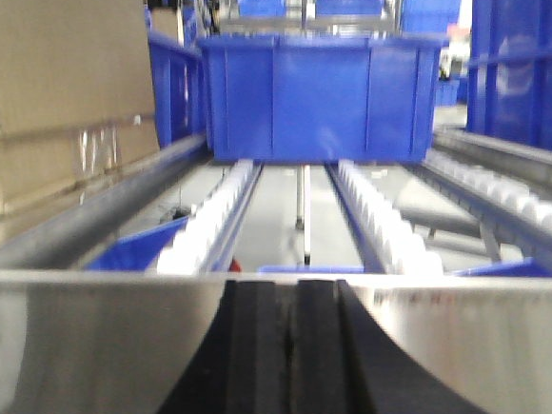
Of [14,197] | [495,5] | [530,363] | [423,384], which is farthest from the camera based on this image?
[495,5]

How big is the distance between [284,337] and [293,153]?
0.62 metres

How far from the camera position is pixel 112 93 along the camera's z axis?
514 millimetres

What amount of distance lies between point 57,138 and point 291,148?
354 mm

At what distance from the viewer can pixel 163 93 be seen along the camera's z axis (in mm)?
694

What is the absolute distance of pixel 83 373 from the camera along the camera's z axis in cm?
21.8

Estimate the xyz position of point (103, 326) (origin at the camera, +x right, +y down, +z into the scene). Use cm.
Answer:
(-7.7, 5.3, 21.6)

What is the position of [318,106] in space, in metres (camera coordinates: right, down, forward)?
(0.061, -0.146, 0.671)

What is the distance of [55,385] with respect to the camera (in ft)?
0.72

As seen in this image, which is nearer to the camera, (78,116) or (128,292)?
(128,292)

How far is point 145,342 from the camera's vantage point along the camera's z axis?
0.22 m

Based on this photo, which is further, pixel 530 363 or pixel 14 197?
pixel 14 197

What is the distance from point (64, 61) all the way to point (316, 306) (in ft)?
1.31

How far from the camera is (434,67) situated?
65.7cm

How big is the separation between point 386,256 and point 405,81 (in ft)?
1.33

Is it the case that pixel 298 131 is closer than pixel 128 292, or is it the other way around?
pixel 128 292

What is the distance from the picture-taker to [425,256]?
1.007 ft

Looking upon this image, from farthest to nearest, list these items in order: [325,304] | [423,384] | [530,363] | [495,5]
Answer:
[495,5], [530,363], [325,304], [423,384]

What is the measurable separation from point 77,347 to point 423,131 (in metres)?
0.59

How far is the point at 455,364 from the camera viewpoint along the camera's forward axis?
0.689ft

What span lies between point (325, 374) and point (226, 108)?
0.63 m

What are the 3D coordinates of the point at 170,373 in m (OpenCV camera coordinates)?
(-0.047, 0.075, 0.217)

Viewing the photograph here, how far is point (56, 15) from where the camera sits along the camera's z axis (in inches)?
15.94
